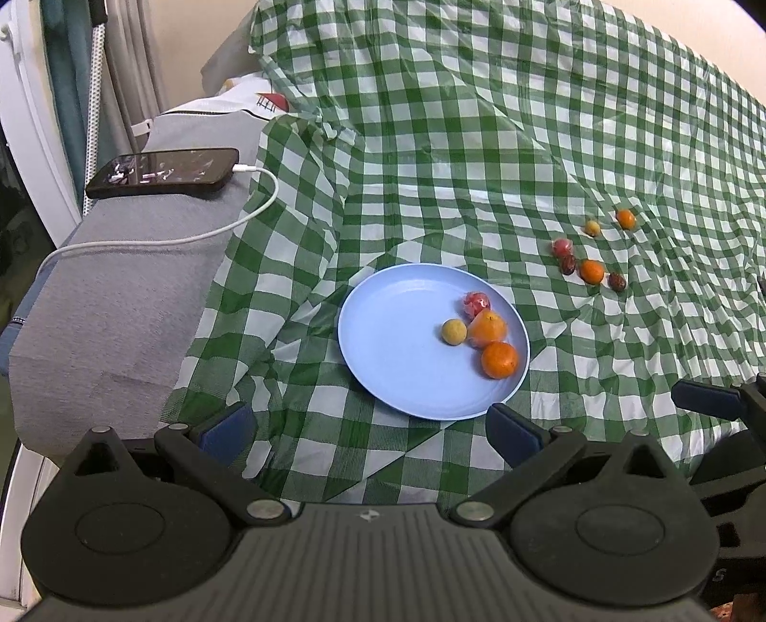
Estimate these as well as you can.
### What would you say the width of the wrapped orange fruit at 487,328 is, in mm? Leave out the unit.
41

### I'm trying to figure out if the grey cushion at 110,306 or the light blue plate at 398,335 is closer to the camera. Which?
grey cushion

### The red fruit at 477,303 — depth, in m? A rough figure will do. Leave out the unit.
0.38

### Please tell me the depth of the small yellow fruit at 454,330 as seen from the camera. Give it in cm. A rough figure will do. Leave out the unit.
36

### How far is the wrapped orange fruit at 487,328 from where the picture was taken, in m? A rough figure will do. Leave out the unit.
0.36

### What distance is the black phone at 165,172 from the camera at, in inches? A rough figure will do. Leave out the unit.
11

